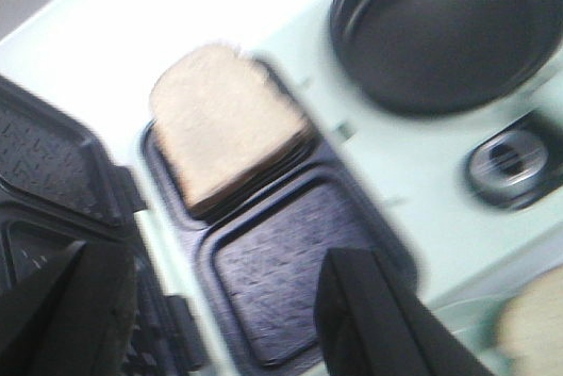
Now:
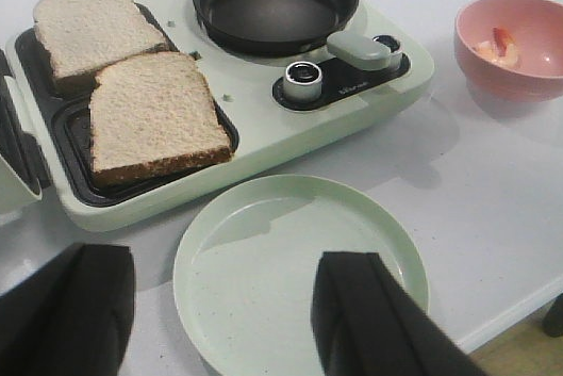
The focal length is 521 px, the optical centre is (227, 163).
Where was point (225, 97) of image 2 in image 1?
[398, 199]
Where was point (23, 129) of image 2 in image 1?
[168, 292]
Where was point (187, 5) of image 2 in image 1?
[321, 45]
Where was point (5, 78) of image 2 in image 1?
[137, 217]
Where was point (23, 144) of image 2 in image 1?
[175, 324]
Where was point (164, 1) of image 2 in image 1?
[291, 46]
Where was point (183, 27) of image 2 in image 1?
[322, 82]
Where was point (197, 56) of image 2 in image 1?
[349, 132]
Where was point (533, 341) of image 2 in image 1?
out of view
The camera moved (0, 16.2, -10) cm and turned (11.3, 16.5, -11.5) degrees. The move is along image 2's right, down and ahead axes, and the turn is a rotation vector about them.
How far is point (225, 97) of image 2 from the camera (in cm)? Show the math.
Same point in image 1: (398, 199)
Lens distortion: small
Corrected for the turn = (398, 199) rotated by (-11.3, -16.5, 11.5) degrees = (225, 319)
Disparity in y = 319 - 97 = 222 px
Pixels from centre = 319 - 163 = 156 px
Depth = (focal length × move down - pixels from centre × move ahead) / disparity = (521 × 16.2 - 156 × (-10)) / 222 = (8440.2 - (-1560)) / 222 = 10000.2 / 222 = 45.0 cm
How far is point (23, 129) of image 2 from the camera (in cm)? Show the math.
Same point in image 1: (168, 292)
Lens distortion: small
Corrected for the turn = (168, 292) rotated by (-11.3, -16.5, 11.5) degrees = (-45, 392)
Disparity in y = 392 - 129 = 263 px
Pixels from centre = 392 - 163 = 229 px
Depth = (focal length × move down - pixels from centre × move ahead) / disparity = (521 × 16.2 - 229 × (-10)) / 263 = (8440.2 - (-2290)) / 263 = 10730.2 / 263 = 40.8 cm
